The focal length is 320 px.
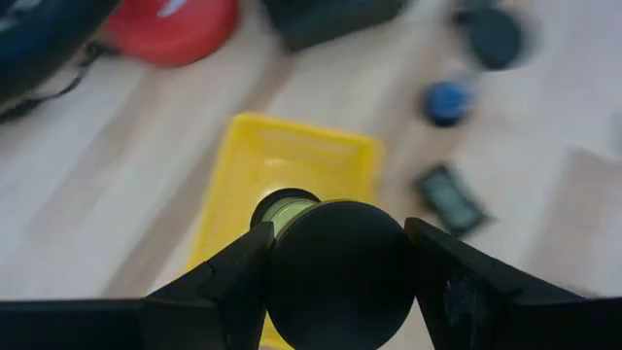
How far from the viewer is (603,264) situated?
25.7 cm

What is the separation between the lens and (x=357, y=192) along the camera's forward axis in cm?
24.4

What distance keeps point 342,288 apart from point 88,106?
1.091 feet

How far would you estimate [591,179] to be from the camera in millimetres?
274

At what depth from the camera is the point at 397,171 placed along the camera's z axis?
28.2 cm

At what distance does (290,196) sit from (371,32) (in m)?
0.222

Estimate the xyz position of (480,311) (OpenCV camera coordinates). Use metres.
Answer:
(0.035, 0.028, 0.065)

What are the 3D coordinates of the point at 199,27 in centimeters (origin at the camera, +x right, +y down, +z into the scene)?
(-10.7, -14.1, 29.4)

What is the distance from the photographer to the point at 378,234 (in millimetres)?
92

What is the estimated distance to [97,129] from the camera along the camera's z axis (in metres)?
0.301

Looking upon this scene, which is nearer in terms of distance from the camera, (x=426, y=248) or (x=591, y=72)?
(x=426, y=248)

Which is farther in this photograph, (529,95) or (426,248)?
(529,95)

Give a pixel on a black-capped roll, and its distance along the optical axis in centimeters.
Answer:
[335,267], 8.8 centimeters

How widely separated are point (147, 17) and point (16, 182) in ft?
0.645

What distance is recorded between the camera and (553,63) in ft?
0.990

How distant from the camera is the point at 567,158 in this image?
0.915ft

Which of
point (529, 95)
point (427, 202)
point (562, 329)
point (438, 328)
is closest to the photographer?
point (562, 329)

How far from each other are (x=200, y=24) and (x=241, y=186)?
159 millimetres
